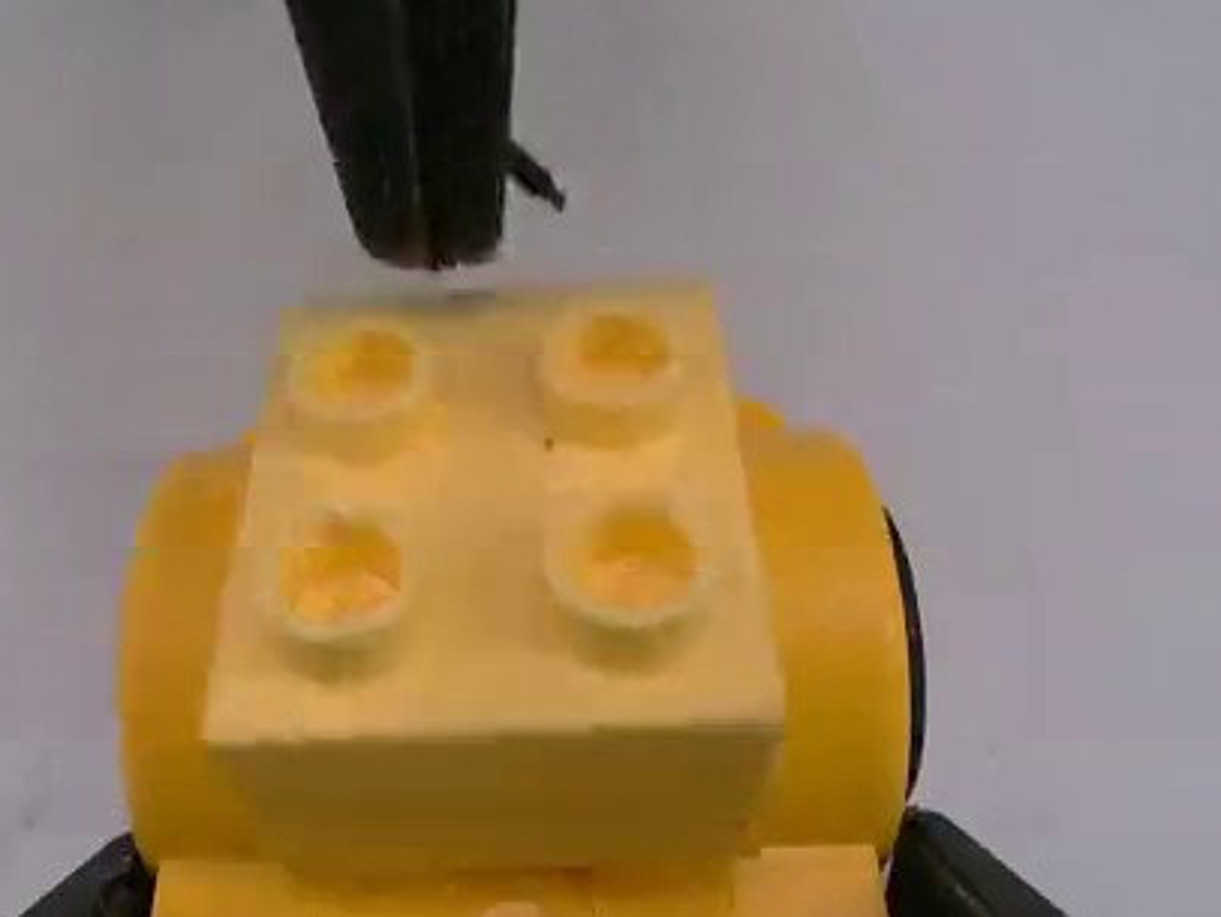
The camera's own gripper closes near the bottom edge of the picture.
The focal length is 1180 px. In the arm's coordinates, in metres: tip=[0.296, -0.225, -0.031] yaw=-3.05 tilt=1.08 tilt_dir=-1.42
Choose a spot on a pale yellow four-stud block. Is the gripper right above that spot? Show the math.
Pale yellow four-stud block: pixel (497, 527)
Going straight down, the gripper lands at: (528, 888)
Error right in the picture ≈ 0.002 m
Error up in the picture ≈ 0.011 m
Picture right, in the arm's axes = (cos(yaw), sin(yaw)) = (cos(-3.05), sin(-3.05)) = (-0.996, -0.091)
Picture up, in the arm's axes = (-sin(yaw), cos(yaw)) = (0.091, -0.996)
Move = error right × picture right + error up × picture up = 0.002 × (-0.996, -0.091) + 0.011 × (0.091, -0.996) = (-0.001, -0.011) m
Goal = tip + move = (0.296, -0.225) + (-0.001, -0.011) = (0.295, -0.236) m
Distance to move = √((-0.001)² + (-0.011)²) = 0.011 m
Lined up (within 0.02 m)? 0.011 < 0.02, so yes
